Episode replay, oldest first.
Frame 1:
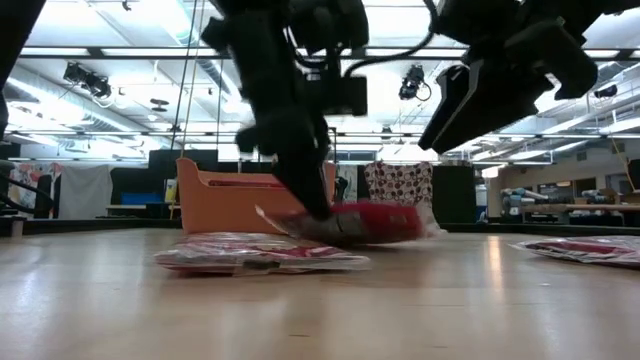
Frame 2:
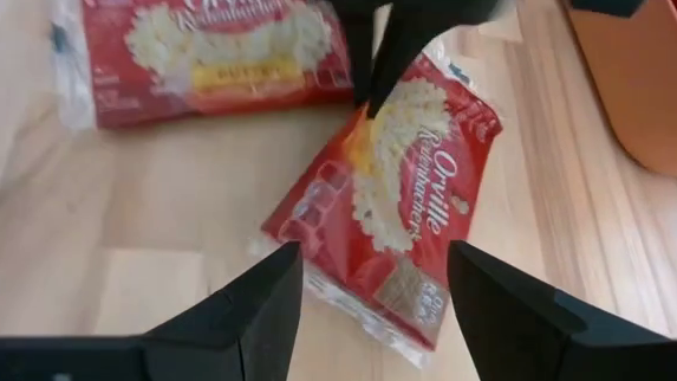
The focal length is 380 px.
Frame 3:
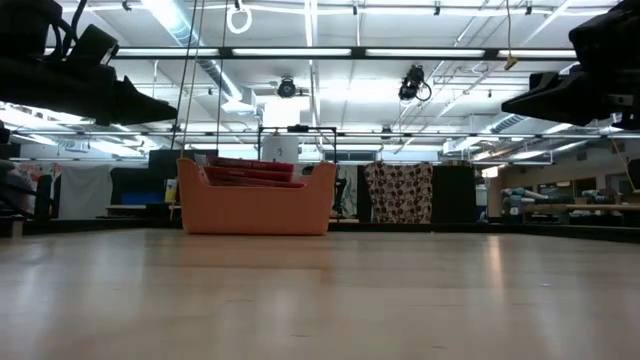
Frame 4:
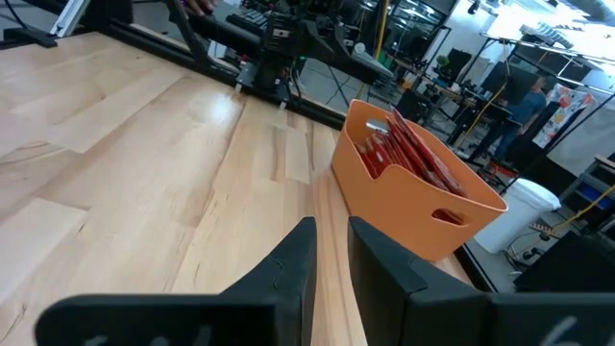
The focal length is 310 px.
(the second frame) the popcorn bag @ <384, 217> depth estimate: 189mm.
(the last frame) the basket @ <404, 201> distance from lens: 368mm.
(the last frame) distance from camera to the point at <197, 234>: 307mm.
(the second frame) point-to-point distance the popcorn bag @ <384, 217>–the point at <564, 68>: 235mm.
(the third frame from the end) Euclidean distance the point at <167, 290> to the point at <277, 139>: 97mm.
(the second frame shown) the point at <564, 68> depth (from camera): 312mm.
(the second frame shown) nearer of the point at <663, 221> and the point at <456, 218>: The point at <456, 218>.
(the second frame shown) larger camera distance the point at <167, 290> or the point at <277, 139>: The point at <277, 139>.
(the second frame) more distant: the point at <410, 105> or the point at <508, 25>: The point at <508, 25>.
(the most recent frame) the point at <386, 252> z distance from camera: 77mm.
